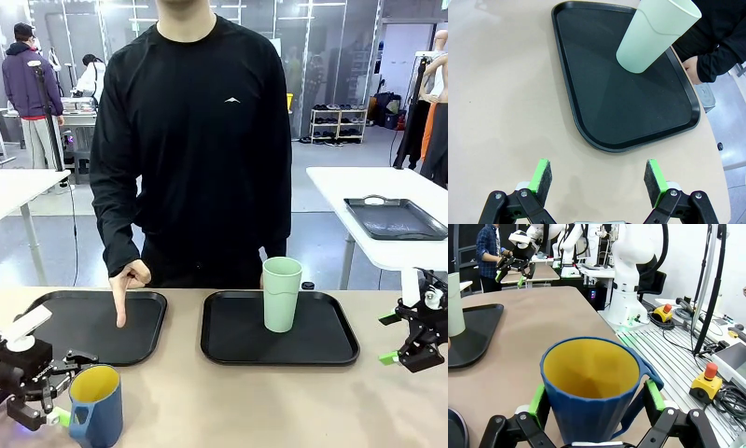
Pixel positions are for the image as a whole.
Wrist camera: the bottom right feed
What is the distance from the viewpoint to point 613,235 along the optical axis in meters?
4.022

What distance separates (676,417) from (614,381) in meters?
0.070

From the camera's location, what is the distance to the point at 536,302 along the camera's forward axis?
1.872ft

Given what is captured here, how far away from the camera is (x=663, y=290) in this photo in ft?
9.206

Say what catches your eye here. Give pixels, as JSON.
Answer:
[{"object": "mug", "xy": [590, 399]}]

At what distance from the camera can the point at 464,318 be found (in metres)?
0.411

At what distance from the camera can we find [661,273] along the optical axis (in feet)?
7.530

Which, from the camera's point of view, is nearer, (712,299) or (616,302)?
(712,299)

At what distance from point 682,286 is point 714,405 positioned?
99.00 inches

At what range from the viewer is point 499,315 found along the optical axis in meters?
0.441

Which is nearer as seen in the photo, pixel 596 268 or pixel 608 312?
pixel 608 312

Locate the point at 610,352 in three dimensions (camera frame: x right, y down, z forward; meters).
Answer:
(0.012, 0.011, 0.144)

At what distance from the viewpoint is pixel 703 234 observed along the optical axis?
5.881ft

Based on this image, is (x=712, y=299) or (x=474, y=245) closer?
(x=712, y=299)

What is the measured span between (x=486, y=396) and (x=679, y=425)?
0.830 ft

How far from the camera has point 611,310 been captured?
75.9 cm

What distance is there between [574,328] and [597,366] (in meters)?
0.281

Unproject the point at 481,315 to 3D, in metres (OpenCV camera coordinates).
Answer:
(-0.357, -0.071, 0.435)
